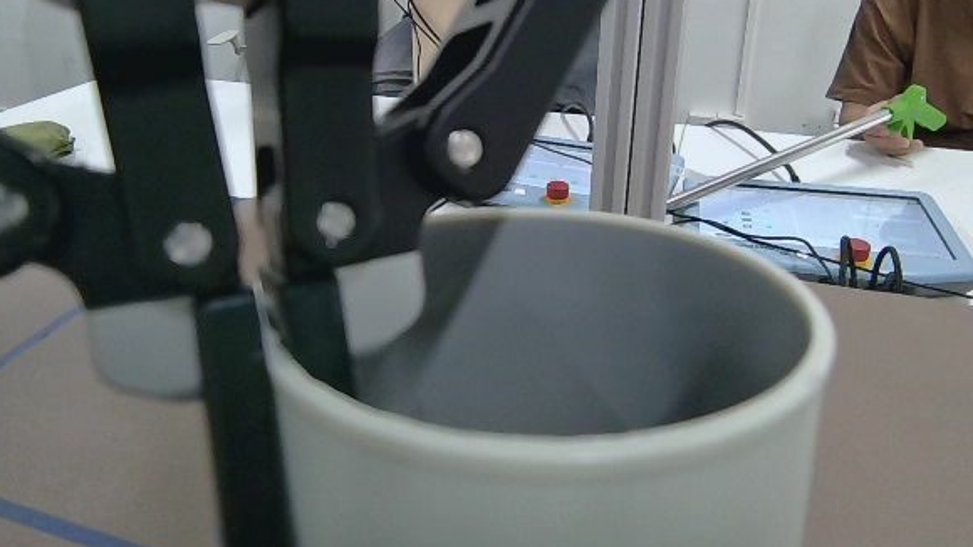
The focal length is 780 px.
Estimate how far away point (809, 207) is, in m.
0.950
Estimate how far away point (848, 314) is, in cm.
59.4
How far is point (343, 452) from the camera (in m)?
0.092
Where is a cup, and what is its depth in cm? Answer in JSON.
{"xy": [594, 405], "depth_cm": 15.0}
